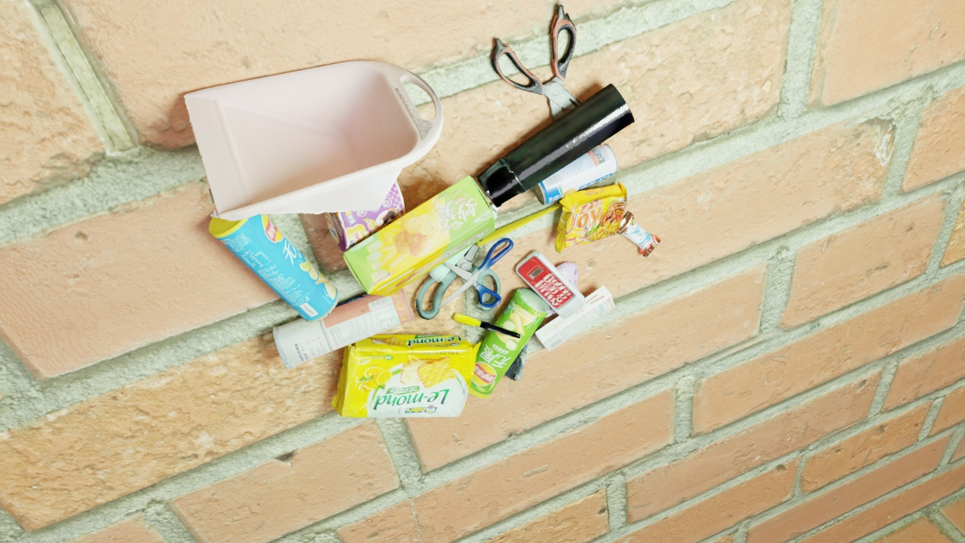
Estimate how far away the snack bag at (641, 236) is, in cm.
125.5
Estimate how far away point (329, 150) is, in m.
0.76
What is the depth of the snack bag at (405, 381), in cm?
120.4
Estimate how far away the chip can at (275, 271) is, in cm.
99.9
